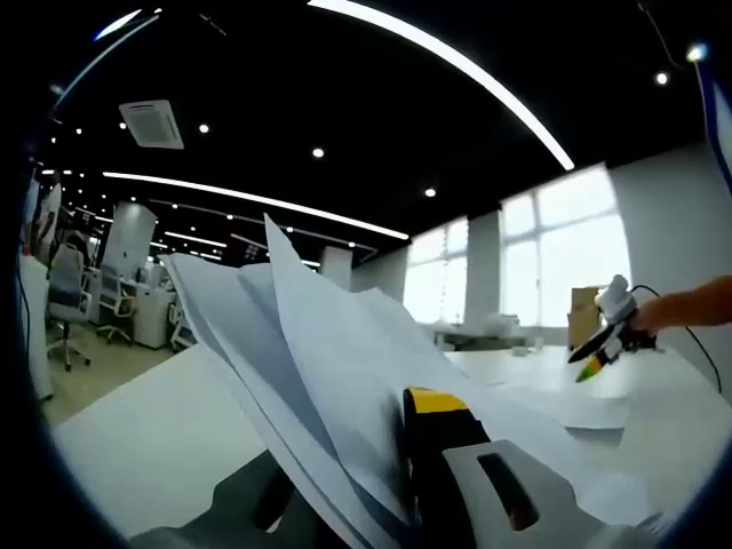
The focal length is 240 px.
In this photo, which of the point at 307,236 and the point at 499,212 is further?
the point at 307,236

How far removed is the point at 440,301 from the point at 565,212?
8.097 ft

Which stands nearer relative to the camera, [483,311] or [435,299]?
[483,311]

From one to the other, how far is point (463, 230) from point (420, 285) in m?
1.365

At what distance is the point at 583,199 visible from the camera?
200.3 centimetres

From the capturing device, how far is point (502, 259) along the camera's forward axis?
2.994 m

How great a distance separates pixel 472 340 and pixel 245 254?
294.9 centimetres

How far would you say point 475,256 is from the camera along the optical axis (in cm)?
345.4

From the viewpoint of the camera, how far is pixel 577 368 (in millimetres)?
610

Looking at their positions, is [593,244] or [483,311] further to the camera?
[483,311]

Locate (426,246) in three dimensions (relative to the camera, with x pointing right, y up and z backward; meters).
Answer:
(0.744, 0.567, -4.734)

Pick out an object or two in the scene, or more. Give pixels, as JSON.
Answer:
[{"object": "white table", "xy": [149, 440]}]

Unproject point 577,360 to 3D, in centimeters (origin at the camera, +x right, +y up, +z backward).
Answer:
(40.5, -18.4, -37.6)

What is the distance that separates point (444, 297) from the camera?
155.64 inches

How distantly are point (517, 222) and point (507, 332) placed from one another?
59.17 inches

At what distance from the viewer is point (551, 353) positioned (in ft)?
3.688

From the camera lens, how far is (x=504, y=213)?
310.2cm

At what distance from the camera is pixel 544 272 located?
7.895 feet
